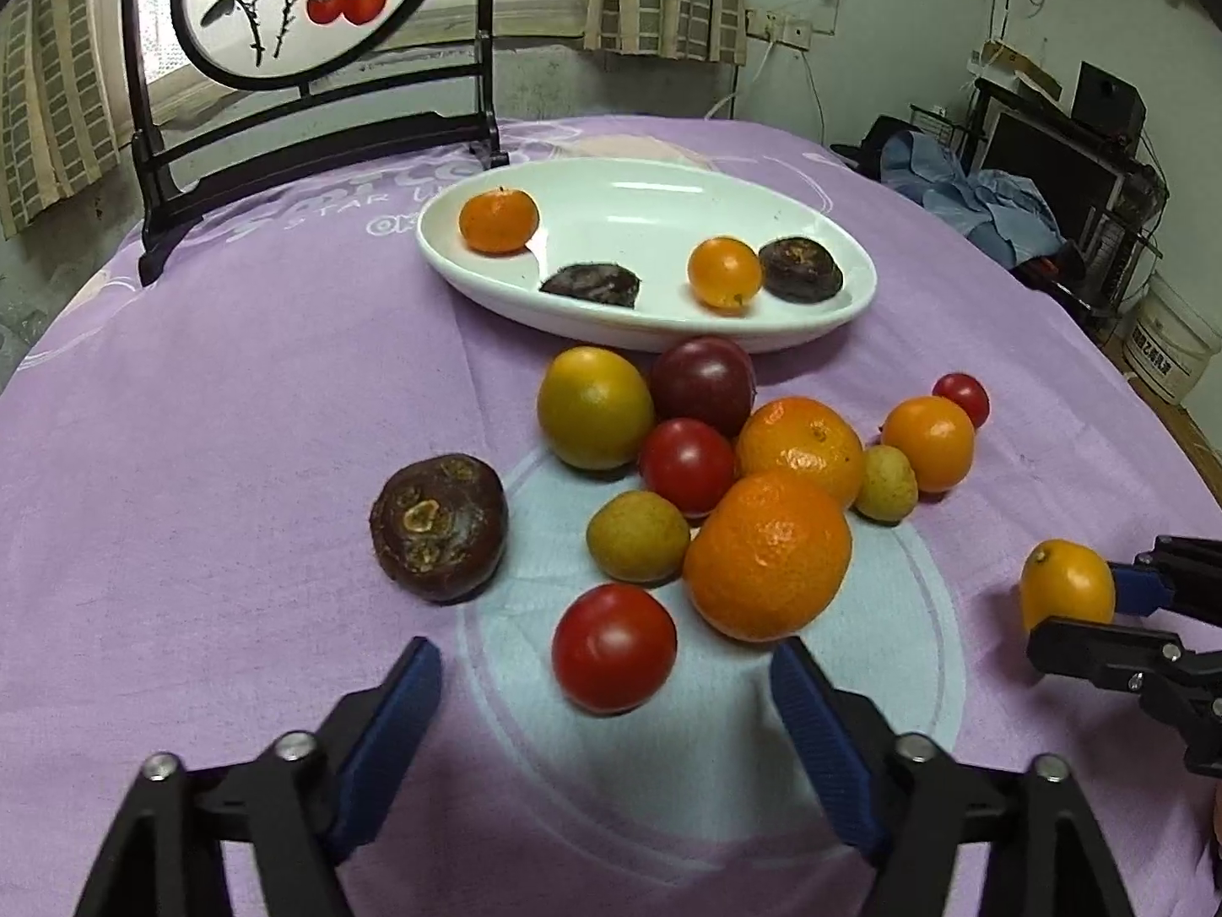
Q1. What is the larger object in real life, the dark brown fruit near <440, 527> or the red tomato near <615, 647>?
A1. The dark brown fruit.

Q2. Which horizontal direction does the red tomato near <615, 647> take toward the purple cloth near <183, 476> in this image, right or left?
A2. Left.

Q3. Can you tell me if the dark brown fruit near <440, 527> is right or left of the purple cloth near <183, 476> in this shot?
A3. Right.

